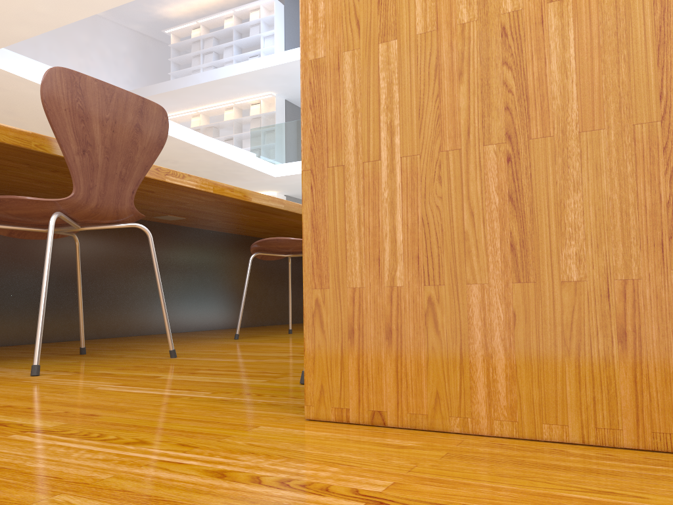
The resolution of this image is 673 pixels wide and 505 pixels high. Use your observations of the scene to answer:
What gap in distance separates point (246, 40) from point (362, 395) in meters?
12.6

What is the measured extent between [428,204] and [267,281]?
3130 millimetres

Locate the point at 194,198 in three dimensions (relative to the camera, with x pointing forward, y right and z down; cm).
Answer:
(229, -56, -21)

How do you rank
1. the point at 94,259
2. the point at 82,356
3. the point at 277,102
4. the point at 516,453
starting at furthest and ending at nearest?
the point at 277,102 > the point at 94,259 > the point at 82,356 > the point at 516,453

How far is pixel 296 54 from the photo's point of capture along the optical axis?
1016 centimetres

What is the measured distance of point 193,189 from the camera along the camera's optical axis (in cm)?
209

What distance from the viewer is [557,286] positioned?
590 millimetres

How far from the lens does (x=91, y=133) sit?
1.40 metres

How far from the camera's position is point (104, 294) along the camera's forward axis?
260cm

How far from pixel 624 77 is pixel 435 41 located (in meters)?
0.21

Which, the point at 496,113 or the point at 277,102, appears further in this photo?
the point at 277,102

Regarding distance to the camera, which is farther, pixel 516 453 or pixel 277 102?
pixel 277 102

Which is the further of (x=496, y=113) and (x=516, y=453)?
(x=496, y=113)

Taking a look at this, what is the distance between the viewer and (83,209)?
1417mm

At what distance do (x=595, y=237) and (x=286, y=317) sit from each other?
11.2 feet

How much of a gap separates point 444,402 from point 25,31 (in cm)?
629

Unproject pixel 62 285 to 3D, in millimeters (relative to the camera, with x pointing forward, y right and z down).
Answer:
(2414, -1137, 135)

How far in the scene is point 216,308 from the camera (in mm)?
3275

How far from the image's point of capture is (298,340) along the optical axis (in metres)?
2.24

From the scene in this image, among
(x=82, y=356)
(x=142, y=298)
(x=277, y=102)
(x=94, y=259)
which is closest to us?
(x=82, y=356)

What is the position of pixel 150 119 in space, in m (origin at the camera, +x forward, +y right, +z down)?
(1.56, -0.50, -0.36)

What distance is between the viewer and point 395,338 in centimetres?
67

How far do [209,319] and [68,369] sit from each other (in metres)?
1.88
